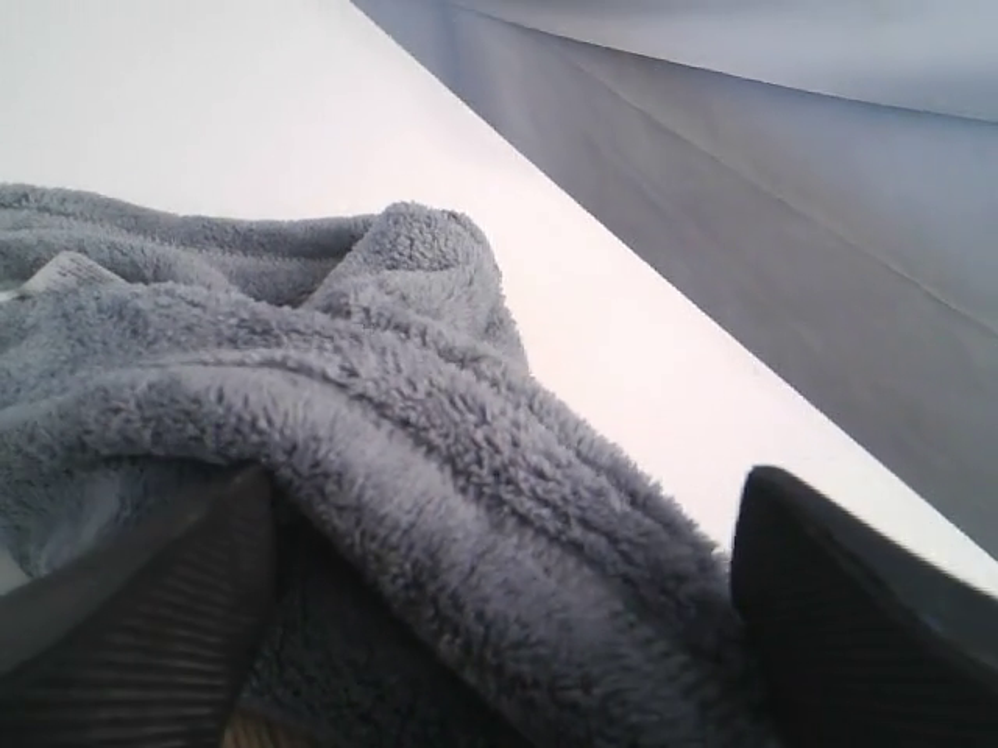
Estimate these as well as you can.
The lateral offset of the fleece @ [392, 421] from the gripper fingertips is 2.0 cm left.
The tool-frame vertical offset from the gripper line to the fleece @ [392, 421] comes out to 1.4 cm up.
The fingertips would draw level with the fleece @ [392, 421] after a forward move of 2.0 cm.
